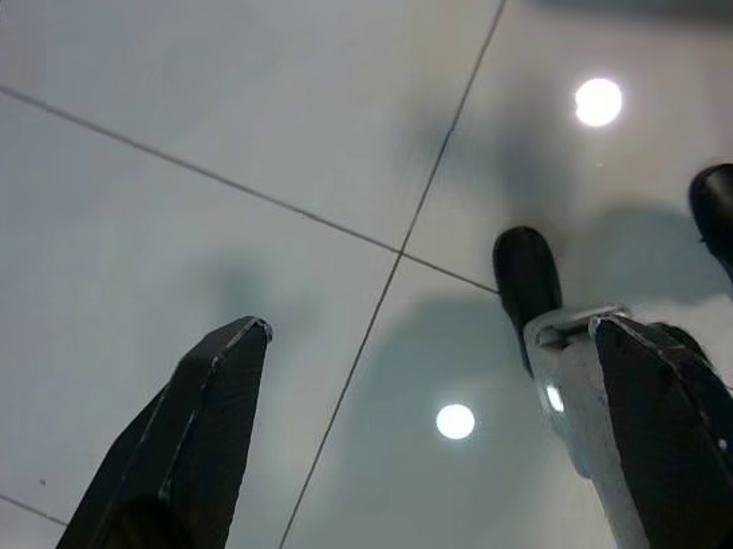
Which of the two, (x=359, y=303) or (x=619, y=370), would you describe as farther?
(x=359, y=303)

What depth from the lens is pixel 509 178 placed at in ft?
1.990

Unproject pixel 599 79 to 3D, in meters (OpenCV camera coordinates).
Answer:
(0.256, -0.214, 0.585)

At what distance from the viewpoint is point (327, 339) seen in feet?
2.196

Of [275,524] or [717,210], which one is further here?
[275,524]

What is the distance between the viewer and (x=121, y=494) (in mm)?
67

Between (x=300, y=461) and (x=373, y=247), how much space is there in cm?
29.2

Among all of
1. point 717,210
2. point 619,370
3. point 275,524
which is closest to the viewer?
point 619,370

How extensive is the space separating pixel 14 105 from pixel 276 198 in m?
0.362

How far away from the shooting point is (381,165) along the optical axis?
625 millimetres

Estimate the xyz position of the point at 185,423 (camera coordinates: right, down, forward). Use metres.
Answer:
(-0.025, 0.020, 0.075)

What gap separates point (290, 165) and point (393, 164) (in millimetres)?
121

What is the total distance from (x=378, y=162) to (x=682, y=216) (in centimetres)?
34.5

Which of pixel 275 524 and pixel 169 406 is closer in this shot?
pixel 169 406

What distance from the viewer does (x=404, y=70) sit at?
23.97 inches

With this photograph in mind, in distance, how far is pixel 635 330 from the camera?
0.095 m

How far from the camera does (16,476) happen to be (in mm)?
825

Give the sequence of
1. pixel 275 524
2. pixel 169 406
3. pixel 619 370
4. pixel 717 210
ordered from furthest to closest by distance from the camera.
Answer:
pixel 275 524 → pixel 717 210 → pixel 619 370 → pixel 169 406

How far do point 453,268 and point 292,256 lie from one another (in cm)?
19.3

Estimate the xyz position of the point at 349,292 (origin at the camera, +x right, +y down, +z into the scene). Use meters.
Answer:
(-0.020, 0.022, 0.653)

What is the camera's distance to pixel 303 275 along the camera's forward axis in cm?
66.2

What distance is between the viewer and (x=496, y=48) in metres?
0.593

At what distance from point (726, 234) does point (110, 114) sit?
719 millimetres
